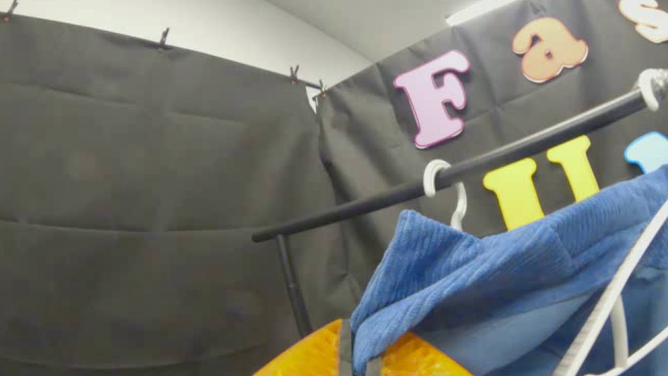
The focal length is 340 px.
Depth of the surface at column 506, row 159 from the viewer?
23.7 cm

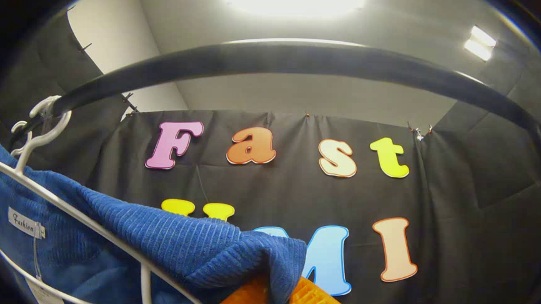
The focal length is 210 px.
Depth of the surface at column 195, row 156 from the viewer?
87.8 cm

